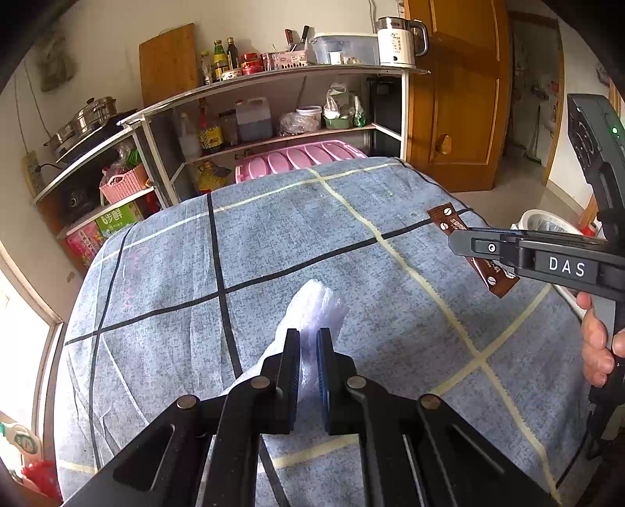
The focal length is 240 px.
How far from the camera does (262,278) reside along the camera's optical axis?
225 millimetres

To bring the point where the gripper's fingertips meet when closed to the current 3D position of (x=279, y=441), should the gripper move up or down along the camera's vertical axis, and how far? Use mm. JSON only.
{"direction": "down", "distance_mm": 73}

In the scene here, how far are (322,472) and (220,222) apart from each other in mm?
298

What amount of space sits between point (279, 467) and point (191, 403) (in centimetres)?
9.7

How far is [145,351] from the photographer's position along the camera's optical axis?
17.3 centimetres

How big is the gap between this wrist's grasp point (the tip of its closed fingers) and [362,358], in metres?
0.06

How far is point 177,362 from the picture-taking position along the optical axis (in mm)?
167

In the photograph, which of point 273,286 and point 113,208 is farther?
point 113,208

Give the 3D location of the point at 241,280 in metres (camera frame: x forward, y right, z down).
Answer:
(0.225, -0.065, 0.007)

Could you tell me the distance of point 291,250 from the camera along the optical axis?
0.811 ft

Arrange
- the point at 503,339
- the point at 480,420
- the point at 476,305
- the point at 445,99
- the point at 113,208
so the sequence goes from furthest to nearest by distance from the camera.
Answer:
the point at 445,99 → the point at 113,208 → the point at 476,305 → the point at 503,339 → the point at 480,420

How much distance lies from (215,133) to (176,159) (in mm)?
216

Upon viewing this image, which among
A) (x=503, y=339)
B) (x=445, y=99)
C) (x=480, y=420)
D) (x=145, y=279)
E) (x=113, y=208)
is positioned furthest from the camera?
(x=445, y=99)

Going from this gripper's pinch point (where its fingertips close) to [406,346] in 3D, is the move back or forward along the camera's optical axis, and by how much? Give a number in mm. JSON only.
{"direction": "forward", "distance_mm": 32}

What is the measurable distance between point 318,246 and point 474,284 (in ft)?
0.53

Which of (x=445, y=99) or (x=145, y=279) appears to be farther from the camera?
(x=445, y=99)

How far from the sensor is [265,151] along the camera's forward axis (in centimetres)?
109.5

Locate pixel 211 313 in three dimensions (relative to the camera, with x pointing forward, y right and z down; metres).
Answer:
(0.200, -0.088, 0.036)

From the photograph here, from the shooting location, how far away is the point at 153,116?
2.110 feet

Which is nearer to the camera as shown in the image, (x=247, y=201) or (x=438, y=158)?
(x=247, y=201)

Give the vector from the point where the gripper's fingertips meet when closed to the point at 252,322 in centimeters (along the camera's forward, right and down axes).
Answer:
(6.0, -4.7, 0.6)

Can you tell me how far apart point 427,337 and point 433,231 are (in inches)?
5.39

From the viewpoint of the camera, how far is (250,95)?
3.028ft

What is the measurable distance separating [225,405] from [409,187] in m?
0.35

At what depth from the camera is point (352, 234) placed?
0.25m

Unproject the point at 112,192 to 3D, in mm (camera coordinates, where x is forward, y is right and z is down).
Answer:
(679, -792, -324)

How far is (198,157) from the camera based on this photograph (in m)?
0.98
